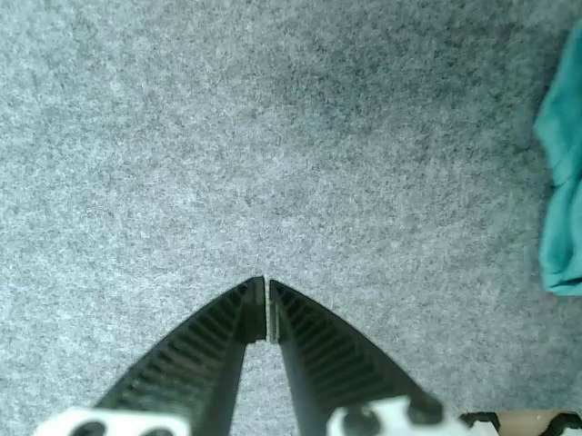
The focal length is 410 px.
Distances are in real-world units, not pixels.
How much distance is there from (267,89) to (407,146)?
0.067 m

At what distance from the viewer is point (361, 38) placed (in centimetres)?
16.9

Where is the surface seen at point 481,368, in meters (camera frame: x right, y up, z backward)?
(0.107, -0.083, -0.229)

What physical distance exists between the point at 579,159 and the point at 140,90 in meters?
0.196

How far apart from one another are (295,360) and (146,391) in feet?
0.112

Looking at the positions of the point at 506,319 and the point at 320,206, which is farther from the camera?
the point at 506,319

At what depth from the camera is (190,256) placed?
0.206 metres

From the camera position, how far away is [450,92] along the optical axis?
0.580 feet

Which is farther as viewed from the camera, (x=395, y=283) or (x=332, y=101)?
(x=395, y=283)

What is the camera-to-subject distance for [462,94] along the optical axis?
0.582 ft

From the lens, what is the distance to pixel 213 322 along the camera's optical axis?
0.108 meters

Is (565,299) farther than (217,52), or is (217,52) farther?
(565,299)

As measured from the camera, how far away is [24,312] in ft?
0.720

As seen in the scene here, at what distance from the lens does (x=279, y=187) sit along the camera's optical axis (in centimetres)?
19.3

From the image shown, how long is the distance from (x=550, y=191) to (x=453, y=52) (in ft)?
0.267

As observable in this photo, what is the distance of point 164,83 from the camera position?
0.578ft

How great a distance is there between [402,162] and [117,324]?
170mm

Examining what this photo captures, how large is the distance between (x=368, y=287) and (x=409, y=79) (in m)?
0.102

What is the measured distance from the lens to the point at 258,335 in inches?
4.83

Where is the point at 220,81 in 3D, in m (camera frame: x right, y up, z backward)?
(-0.030, 0.059, -0.176)

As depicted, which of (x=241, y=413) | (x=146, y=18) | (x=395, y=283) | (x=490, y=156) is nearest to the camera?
(x=146, y=18)

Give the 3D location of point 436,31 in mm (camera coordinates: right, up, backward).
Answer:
(60, 76, -167)

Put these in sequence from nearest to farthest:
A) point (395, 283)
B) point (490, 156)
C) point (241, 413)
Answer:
point (490, 156) < point (395, 283) < point (241, 413)
